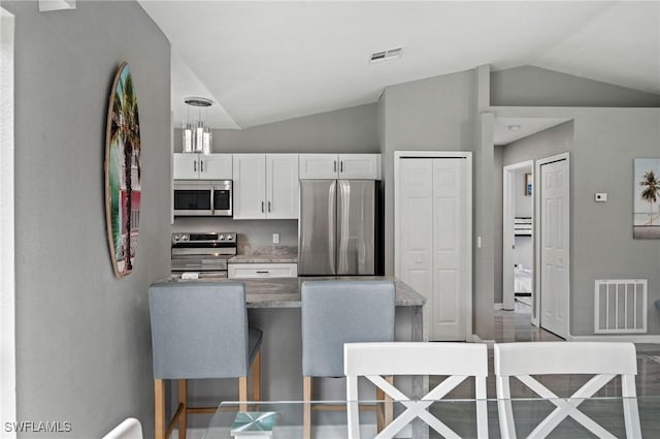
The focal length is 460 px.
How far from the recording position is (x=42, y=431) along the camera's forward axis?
4.55 ft

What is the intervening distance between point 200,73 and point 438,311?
3252mm

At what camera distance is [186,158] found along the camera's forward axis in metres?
5.22

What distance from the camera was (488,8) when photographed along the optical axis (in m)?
3.22

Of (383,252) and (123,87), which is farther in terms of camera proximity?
(383,252)

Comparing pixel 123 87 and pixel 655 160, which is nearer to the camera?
pixel 123 87

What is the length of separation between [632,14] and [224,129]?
4142 millimetres

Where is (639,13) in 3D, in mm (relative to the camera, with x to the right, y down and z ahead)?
(2386, -1580, 3580)

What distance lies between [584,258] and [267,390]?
3.70 metres

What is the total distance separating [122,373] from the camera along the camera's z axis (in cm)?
204

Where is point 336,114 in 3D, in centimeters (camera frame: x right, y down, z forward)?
(8, -126, 559)

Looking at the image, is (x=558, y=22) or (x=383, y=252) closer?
(x=558, y=22)

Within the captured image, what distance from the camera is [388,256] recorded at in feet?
15.9

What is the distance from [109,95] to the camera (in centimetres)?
188

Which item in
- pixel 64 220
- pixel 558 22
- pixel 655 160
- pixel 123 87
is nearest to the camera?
pixel 64 220

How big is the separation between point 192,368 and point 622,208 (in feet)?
15.2

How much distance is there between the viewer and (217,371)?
2.17m

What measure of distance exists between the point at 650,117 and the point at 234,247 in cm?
471

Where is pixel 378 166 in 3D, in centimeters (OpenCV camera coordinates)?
(55, -59, 521)

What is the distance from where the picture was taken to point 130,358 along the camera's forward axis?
2.14 meters

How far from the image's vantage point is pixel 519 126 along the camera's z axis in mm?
5273

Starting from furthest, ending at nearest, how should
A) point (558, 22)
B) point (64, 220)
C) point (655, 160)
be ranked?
point (655, 160) > point (558, 22) > point (64, 220)

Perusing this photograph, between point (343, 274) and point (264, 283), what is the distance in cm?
187
